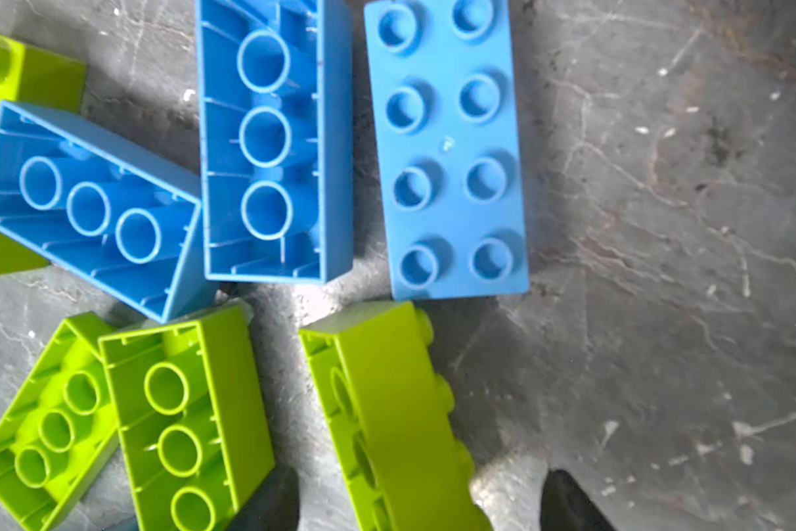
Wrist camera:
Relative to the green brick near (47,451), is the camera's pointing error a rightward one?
yes
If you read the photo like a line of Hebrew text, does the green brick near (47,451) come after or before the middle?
after
